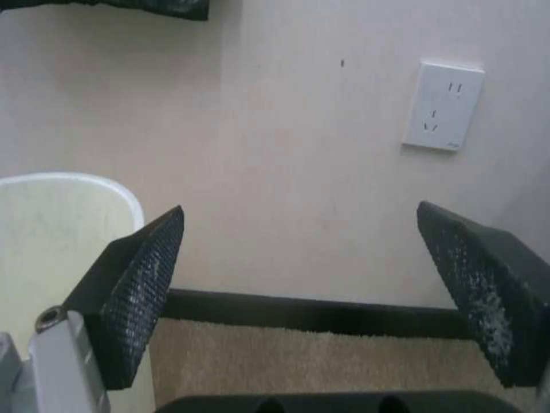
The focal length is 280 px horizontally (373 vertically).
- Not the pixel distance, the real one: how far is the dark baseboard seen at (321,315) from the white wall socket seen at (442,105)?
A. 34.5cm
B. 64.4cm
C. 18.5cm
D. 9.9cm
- A
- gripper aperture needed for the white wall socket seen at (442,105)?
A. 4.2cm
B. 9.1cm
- B
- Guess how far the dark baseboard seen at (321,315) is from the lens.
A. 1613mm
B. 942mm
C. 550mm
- C
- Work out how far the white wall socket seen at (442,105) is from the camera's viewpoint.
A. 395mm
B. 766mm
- A
